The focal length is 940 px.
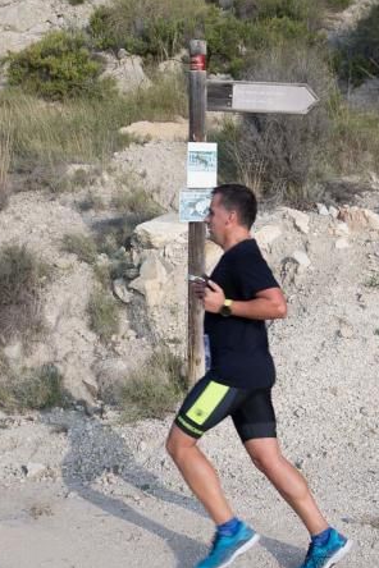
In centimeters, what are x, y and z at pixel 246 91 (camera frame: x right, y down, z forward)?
(40, -136, 658)

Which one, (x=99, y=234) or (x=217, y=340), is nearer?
(x=217, y=340)

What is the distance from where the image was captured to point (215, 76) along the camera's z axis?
1416 centimetres

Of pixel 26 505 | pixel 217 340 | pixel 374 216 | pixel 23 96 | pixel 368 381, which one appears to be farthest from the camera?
pixel 23 96

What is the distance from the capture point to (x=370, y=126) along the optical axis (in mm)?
10716

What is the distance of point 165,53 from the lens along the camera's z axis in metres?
14.6

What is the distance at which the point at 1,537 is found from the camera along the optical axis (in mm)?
5175

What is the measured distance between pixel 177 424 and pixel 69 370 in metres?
3.49

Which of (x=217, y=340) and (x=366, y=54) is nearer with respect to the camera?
(x=217, y=340)

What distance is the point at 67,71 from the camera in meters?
13.5

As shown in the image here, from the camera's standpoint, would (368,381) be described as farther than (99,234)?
No

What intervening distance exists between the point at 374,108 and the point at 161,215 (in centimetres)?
472

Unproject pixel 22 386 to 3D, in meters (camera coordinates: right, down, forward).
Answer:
(-1.34, 0.82, 7.56)

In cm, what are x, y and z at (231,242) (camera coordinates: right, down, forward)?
(20, -20, 453)

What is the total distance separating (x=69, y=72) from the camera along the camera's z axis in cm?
1349

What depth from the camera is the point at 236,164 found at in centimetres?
977

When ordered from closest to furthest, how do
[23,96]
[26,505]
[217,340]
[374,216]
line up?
[217,340]
[26,505]
[374,216]
[23,96]

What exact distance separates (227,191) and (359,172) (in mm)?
5358

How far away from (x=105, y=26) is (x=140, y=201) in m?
6.75

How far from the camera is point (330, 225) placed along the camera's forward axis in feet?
28.1

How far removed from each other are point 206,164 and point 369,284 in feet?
7.25

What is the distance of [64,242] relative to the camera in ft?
29.6

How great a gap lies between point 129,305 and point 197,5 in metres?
9.04
